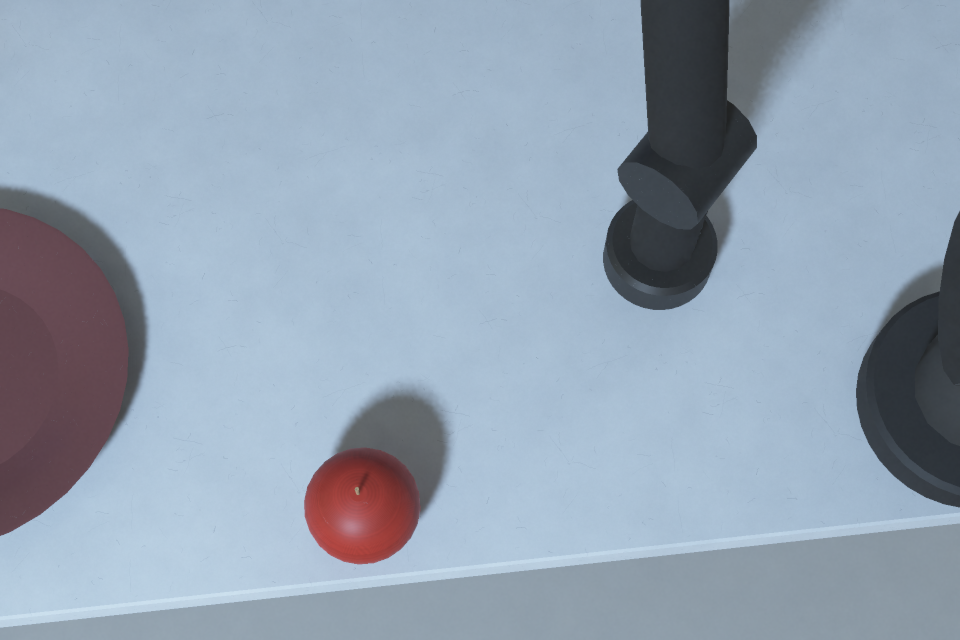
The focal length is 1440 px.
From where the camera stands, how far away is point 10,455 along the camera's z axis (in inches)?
37.32

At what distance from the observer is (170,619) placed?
1735mm

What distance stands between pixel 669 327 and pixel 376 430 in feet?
0.695

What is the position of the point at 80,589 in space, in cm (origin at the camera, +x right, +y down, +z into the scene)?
(-25.6, 17.3, 92.1)

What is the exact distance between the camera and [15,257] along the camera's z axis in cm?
98.8

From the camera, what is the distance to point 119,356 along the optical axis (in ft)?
3.130

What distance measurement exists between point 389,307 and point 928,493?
0.377m

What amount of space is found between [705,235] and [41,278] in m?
0.454

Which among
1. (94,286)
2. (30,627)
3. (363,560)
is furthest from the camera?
(30,627)

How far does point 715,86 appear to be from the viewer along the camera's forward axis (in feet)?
2.491

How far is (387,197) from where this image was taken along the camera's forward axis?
101.7 cm

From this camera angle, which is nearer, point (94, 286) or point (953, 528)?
point (94, 286)

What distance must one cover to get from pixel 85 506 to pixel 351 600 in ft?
2.750

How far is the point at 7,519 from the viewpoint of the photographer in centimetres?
91.7

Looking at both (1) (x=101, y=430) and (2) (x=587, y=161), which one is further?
(2) (x=587, y=161)

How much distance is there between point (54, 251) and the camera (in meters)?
0.983

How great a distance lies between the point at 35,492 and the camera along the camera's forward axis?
926mm

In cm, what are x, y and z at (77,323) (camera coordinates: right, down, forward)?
(-27.3, 0.2, 97.3)

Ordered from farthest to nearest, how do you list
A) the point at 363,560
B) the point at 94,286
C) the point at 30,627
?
1. the point at 30,627
2. the point at 94,286
3. the point at 363,560

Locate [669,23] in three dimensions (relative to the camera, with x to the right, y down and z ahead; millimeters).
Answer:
(93, -146, 705)

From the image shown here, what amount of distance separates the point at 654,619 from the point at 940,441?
86.8 centimetres

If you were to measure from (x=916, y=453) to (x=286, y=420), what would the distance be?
1.347ft
